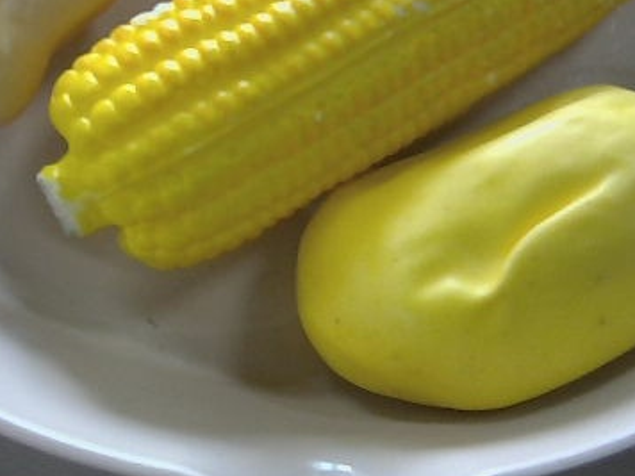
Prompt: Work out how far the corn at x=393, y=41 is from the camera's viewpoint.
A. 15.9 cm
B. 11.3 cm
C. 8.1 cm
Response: A. 15.9 cm

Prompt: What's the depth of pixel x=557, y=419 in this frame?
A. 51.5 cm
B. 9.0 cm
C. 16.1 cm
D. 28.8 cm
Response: C. 16.1 cm

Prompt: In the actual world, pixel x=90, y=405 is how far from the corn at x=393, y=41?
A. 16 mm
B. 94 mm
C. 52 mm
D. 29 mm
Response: B. 94 mm

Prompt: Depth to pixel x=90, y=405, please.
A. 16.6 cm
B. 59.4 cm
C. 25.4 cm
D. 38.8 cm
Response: A. 16.6 cm

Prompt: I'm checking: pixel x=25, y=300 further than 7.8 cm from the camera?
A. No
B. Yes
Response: B. Yes

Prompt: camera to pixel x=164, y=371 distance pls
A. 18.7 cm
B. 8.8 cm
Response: A. 18.7 cm

